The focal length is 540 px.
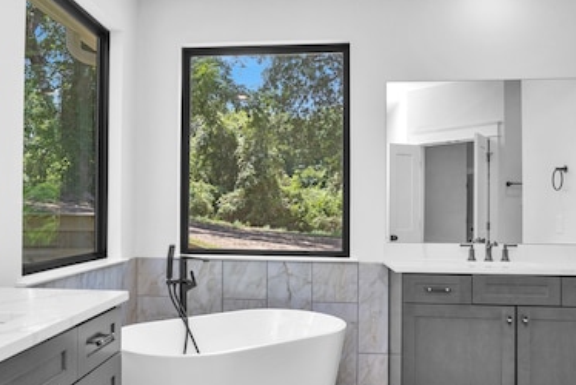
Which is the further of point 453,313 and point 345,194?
point 345,194

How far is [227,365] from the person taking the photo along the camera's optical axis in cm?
237

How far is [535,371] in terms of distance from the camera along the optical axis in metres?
3.09

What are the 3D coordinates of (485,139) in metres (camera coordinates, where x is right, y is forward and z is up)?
(1.28, 3.68, 0.34)

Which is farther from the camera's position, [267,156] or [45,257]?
[267,156]

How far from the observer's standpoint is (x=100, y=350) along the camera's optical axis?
5.65 ft

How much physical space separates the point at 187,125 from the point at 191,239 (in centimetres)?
81

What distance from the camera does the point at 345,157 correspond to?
3.76 metres

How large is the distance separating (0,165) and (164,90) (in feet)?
5.80

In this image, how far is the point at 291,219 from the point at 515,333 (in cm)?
155

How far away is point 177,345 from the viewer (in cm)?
315

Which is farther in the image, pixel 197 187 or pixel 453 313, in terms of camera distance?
pixel 197 187

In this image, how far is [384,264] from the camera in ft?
11.8

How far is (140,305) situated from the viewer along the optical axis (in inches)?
147

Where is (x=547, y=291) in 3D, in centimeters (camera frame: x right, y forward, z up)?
(144, 312, -56)

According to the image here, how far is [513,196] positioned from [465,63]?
36.2 inches

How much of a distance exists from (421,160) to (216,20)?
1.68m

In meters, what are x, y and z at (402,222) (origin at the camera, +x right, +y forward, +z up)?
(0.75, 3.67, -0.20)

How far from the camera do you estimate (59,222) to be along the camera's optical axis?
2967mm

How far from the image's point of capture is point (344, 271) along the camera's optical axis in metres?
3.64

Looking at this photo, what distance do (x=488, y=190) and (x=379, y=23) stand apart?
1.31m
